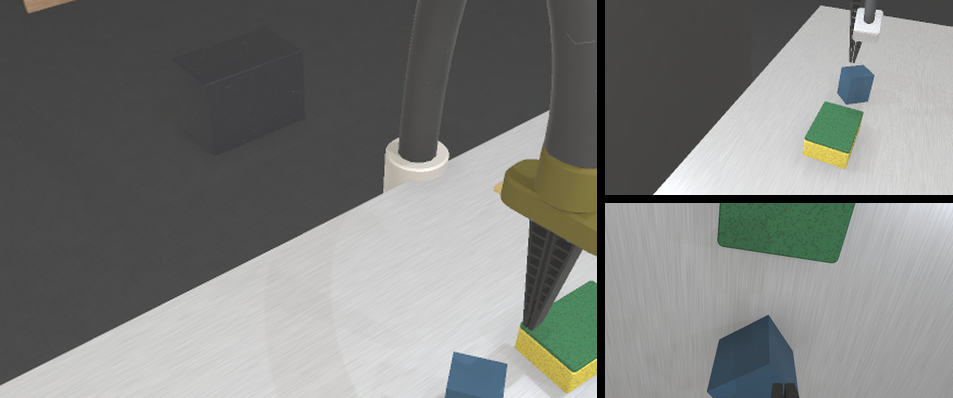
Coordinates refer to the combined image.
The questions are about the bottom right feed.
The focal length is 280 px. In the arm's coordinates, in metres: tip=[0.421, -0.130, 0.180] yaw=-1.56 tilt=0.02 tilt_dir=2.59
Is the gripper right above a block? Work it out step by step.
Block: pixel (750, 370)
Going straight down, the gripper lands at: (775, 294)
Gap right in the picture ≈ -0.017 m
Gap up in the picture ≈ -0.027 m
Picture right, in the arm's axes = (cos(yaw), sin(yaw)) = (cos(-1.56), sin(-1.56)) = (0.011, -1.000)
Picture up, in the arm's axes = (-sin(yaw), cos(yaw)) = (1.000, 0.011)
Move = gap right * picture right + gap up * picture up = -0.017 * (0.011, -1.000) + (-0.027) * (1.000, 0.011) = (-0.027, 0.017) m
Target = tip + move = (0.421, -0.130) + (-0.027, 0.017) = (0.394, -0.113) m
Length of the move = sqrt((-0.027)^2 + 0.017^2) = 0.032 m
Lined up (within 0.02 m)? 0.032 >= 0.02, so no
